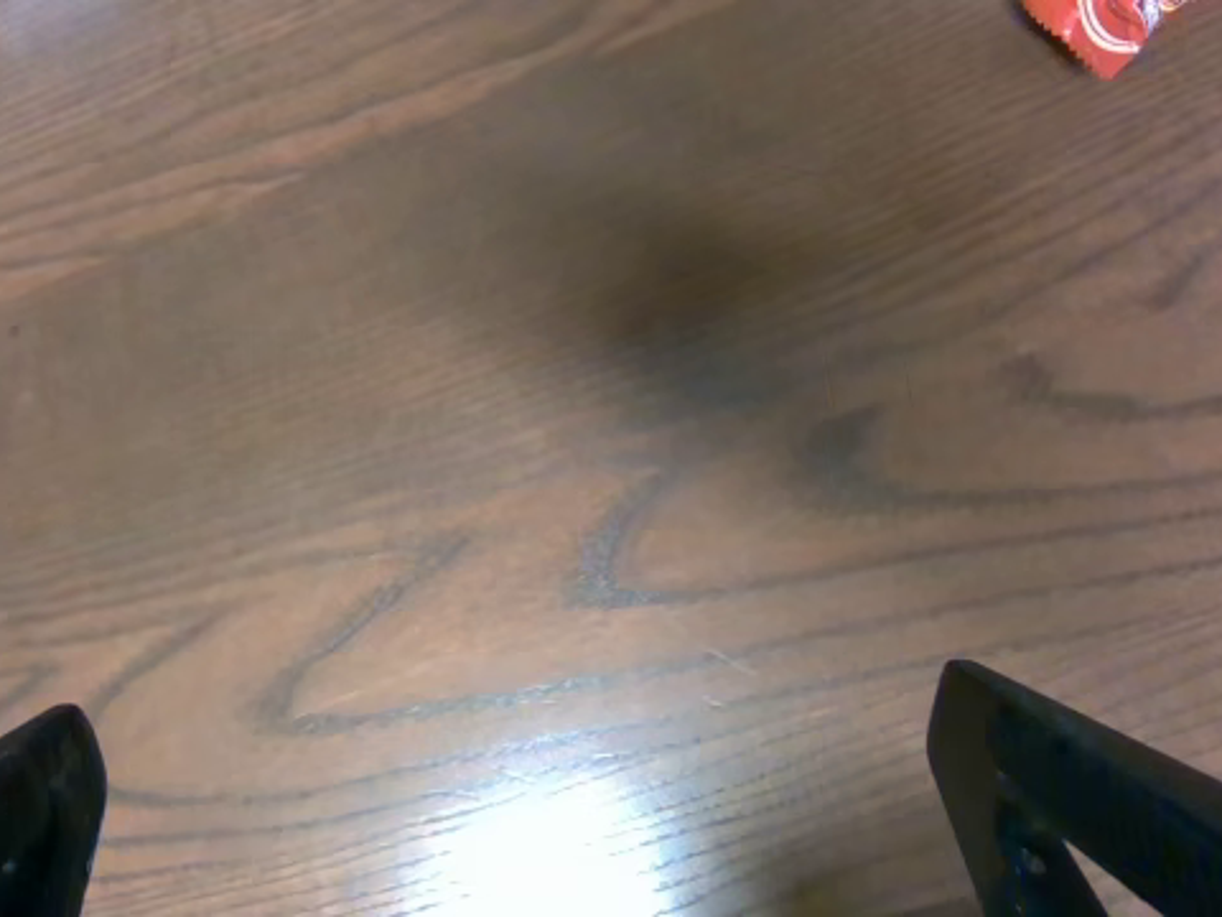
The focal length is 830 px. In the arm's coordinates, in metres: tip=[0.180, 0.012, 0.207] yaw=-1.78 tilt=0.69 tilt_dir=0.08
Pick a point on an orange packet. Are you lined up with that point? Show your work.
Orange packet: pixel (1116, 36)
Where the gripper would land if lowered vertically: (623, 681)
Offset right in the picture ≈ 0.176 m
Offset up in the picture ≈ 0.218 m
Picture right, in the arm's axes = (cos(yaw), sin(yaw)) = (cos(-1.78), sin(-1.78)) = (-0.208, -0.978)
Picture up, in the arm's axes = (-sin(yaw), cos(yaw)) = (0.978, -0.208)
Move = offset right * picture right + offset up * picture up = 0.176 * (-0.208, -0.978) + 0.218 * (0.978, -0.208) = (0.177, -0.217) m
Target = tip + move = (0.180, 0.012) + (0.177, -0.217) = (0.357, -0.205) m
Length of the move = sqrt(0.177^2 + (-0.217)^2) = 0.280 m
Lined up (within 0.02 m)? 0.280 >= 0.02, so no
